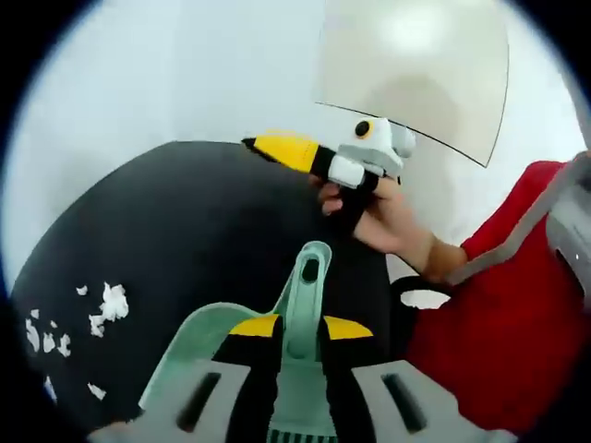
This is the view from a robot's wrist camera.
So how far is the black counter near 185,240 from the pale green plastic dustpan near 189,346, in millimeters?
137

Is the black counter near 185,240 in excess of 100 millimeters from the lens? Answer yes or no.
yes

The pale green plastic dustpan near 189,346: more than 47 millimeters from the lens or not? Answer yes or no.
yes

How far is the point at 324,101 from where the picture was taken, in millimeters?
436

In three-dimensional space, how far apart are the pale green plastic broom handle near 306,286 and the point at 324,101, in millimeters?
484

